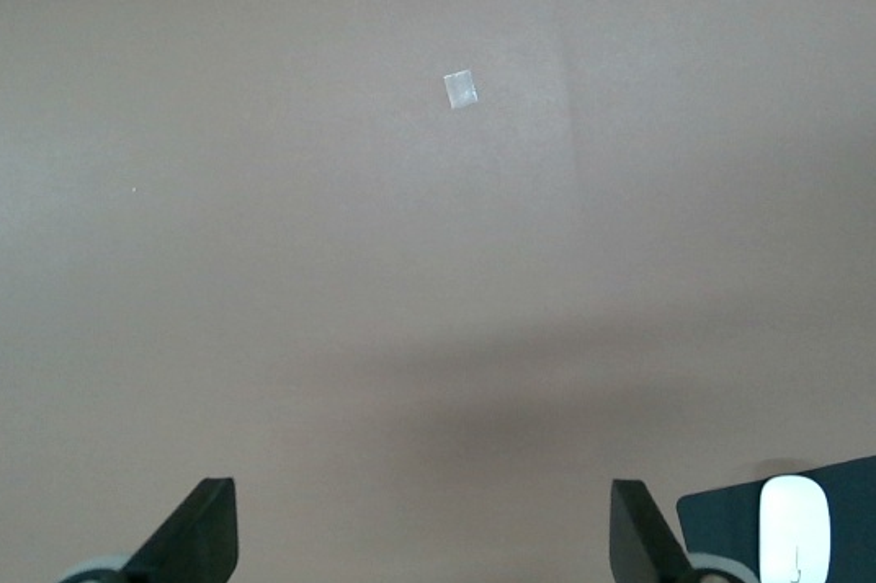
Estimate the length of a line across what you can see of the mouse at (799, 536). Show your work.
Real size: about 5.6 cm
Edge pixels: (760, 536), (829, 536)
Size in pixels = 829 - 760 = 69 px
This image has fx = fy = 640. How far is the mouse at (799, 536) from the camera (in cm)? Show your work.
Distance from the camera = focal length * real size / size in pixels = 640 * 5.6 / 69 = 51.9 cm
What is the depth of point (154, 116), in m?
0.593
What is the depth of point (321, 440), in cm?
60.9
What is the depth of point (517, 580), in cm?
60.2
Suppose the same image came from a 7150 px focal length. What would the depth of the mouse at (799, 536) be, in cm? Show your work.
Distance from the camera = focal length * real size / size in pixels = 7150 * 5.6 / 69 = 580.3 cm
